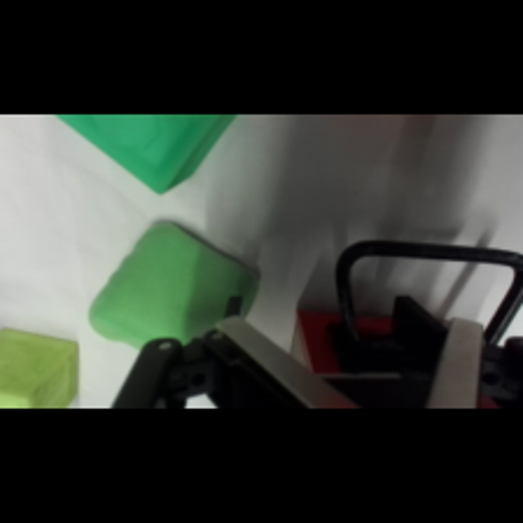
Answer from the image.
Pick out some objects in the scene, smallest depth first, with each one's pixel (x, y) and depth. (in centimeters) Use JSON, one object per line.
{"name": "green plastic box", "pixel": [162, 150], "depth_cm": 11.9}
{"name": "black wire handle", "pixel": [510, 260], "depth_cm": 15.7}
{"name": "green plastic box", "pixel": [173, 286], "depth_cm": 16.8}
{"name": "yellow-green block", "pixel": [36, 372], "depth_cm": 19.0}

